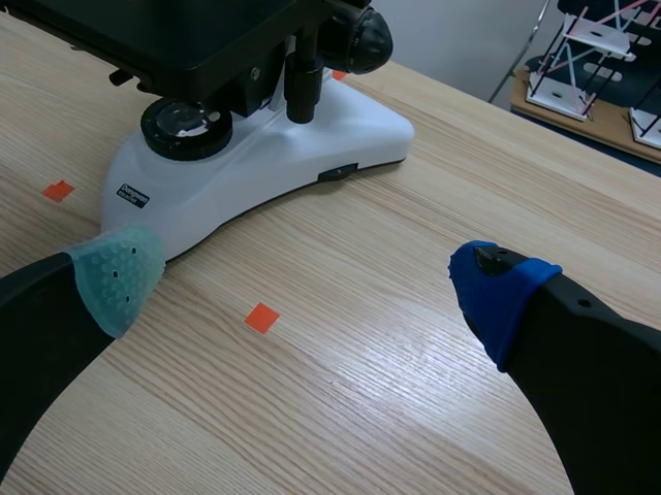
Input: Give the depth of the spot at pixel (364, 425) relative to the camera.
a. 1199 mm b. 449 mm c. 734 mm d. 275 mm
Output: d
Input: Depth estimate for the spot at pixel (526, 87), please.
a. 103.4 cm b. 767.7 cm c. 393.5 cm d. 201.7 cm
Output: a
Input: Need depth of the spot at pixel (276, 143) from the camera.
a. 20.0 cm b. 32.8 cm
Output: b
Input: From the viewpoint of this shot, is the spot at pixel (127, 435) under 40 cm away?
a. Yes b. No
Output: a
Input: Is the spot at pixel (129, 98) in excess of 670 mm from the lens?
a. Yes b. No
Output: b
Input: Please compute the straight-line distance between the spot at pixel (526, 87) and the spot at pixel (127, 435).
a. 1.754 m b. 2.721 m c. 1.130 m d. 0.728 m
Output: c
